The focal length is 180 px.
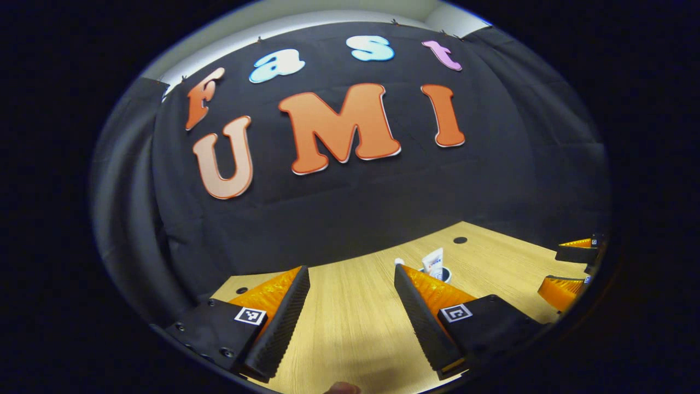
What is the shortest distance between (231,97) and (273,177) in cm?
48.8

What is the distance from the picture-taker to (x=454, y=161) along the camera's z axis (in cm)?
60.8

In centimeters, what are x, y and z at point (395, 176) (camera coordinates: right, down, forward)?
(16.8, -10.1, 61.9)

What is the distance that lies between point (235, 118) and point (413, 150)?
712 millimetres

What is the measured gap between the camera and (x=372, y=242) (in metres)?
0.633

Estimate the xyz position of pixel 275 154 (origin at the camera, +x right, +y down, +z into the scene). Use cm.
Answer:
(-26.3, -19.0, 56.7)

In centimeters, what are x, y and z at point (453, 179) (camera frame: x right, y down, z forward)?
(42.3, -10.0, 61.9)

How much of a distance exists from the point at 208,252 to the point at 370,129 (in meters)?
0.926

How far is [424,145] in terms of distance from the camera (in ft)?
1.971

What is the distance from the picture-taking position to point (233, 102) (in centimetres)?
50.2

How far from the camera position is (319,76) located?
527mm

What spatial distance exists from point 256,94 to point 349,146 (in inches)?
18.64

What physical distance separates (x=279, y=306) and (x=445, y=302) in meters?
0.101

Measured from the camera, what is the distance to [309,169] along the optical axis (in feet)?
1.843

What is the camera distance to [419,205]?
2.078 ft

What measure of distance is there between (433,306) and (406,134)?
2.121 feet

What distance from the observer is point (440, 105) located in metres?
0.571

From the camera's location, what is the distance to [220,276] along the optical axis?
0.588 meters
